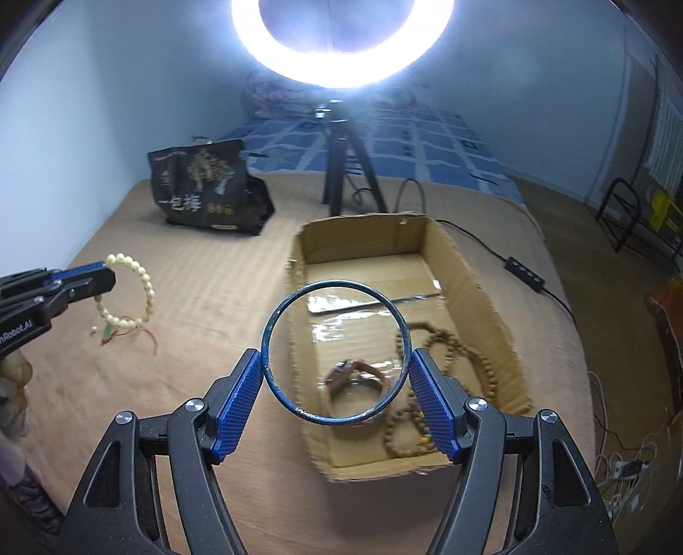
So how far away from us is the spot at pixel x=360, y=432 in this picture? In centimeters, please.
around 19.6 cm
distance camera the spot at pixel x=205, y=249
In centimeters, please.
around 36.9 cm
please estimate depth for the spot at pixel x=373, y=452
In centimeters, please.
around 18.4 cm
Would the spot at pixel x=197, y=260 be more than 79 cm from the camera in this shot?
no
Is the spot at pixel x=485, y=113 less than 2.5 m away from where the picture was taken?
yes
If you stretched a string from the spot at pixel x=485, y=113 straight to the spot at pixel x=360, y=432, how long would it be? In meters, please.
around 1.641 m
